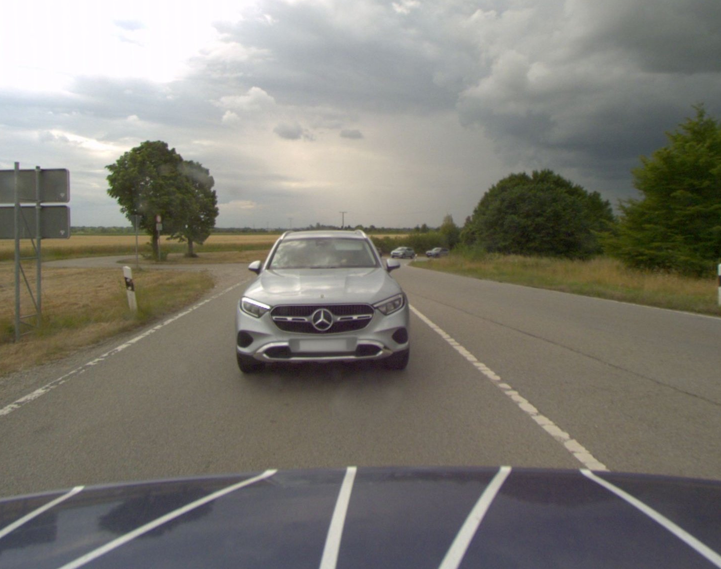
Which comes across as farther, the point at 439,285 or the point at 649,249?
the point at 649,249

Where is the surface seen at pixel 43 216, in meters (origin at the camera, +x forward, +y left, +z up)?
(7.78, 5.55, 1.20)

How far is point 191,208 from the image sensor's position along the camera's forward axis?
104 ft

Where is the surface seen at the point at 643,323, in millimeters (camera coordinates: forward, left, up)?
(9094, -5505, -735)

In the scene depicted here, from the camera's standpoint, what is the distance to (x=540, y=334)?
26.0 feet

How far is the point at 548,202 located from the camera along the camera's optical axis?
34264 millimetres

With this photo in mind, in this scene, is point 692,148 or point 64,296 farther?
point 692,148

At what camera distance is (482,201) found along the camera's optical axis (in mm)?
46218

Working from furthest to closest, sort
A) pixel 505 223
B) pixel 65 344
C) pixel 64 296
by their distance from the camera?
pixel 505 223
pixel 64 296
pixel 65 344

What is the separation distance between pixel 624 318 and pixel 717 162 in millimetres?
12828

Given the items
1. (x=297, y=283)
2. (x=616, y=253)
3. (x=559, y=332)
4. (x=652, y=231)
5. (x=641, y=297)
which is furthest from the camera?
(x=616, y=253)

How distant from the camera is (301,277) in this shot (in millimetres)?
6328

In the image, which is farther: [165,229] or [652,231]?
[165,229]

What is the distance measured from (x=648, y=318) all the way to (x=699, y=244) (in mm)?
11361

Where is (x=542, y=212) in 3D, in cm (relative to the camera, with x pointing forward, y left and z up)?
(3389, -1355, 550)

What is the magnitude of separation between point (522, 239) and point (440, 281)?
705 inches

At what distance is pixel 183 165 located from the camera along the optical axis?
105 feet

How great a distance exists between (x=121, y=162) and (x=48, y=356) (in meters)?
26.8

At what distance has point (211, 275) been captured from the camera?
20.9m

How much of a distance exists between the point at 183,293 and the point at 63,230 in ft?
17.4

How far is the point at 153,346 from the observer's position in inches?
278

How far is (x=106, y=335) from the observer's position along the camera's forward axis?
778cm

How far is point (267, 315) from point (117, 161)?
30.2m
